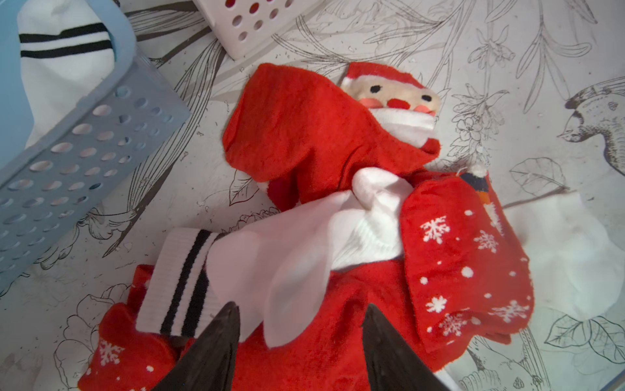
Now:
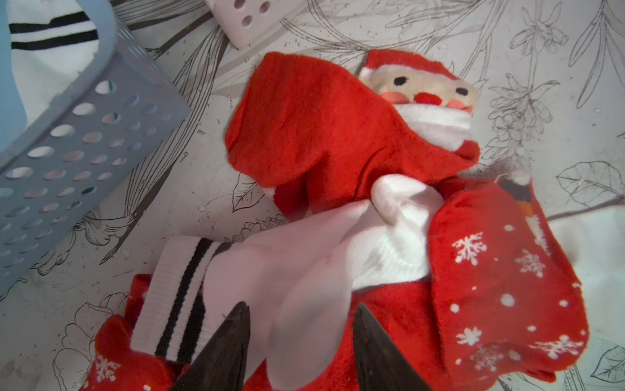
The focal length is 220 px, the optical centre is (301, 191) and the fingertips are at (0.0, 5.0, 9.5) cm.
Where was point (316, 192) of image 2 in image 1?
[304, 184]
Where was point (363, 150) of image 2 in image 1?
[344, 146]
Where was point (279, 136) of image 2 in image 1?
[271, 136]
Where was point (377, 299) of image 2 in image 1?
[358, 275]
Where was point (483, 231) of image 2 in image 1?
[446, 215]
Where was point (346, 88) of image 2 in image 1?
[328, 94]
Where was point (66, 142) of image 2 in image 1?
[83, 139]
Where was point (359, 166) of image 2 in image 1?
[341, 161]
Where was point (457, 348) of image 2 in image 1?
[427, 317]
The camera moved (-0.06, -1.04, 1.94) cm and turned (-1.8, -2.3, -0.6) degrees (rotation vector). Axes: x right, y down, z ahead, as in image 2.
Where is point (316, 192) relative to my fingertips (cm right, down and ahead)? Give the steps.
Same point in image 1: (304, 184)
Lens distortion: small
Without the rotation = (304, 184) rotated by (1.8, 2.3, 0.6) degrees = (313, 177)
Disparity in y = 177 − 192 = -15 px
Pixels from centre = 177 − 191 = -14 px
Depth = (focal length × move down − pixels from centre × move ahead) ÷ disparity = (220 × (-1.04) − (-14) × 1.94) ÷ (-15) = (-228.8 − (-27.16)) ÷ (-15) = -201.64 ÷ (-15) = 13.4 cm
Right of the camera = (x − centre x) × depth ÷ focal length = (316 − 301) × 13.4 ÷ 220 = 0.9 cm
Down from the camera = (y − centre y) × depth ÷ focal length = (192 − 191) × 13.4 ÷ 220 = 0.1 cm
From the fingertips = (right, down, depth) − fingertips = (0.9, 0.1, 13.4) − (0.0, 5.0, 9.5) = (0.9, -4.9, 3.9) cm
Between the fingers? no
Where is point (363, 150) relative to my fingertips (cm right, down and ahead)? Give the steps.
Same point in image 1: (344, 146)
Lens distortion: small, but non-square pixels can throw off triangulation
Depth ≈ 12.8 cm
Right of the camera = (x − centre x) × depth ÷ focal length = (363 − 301) × 12.8 ÷ 220 = 3.6 cm
Down from the camera = (y − centre y) × depth ÷ focal length = (150 − 191) × 12.8 ÷ 220 = -2.4 cm
From the fingertips = (right, down, depth) − fingertips = (3.6, -2.4, 12.8) − (0.0, 5.0, 9.5) = (3.6, -7.4, 3.3) cm
Between the fingers? no
